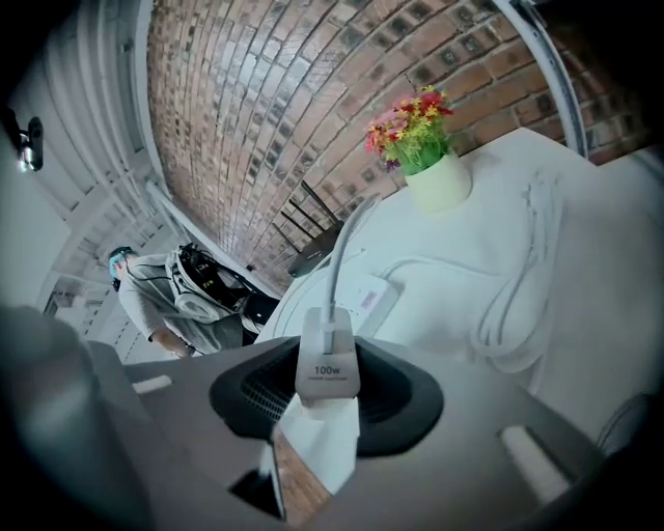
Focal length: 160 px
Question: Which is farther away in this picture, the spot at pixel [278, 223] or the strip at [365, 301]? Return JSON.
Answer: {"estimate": "spot at pixel [278, 223]"}

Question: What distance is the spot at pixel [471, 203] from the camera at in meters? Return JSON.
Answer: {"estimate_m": 0.181}

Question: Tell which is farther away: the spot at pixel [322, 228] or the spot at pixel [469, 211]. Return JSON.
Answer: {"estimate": "spot at pixel [322, 228]"}

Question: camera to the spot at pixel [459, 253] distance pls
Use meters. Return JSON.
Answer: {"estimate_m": 0.158}

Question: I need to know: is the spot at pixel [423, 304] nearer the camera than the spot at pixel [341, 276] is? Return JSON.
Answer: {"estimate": true}

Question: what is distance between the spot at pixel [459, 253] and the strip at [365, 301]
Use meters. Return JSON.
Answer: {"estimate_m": 0.130}

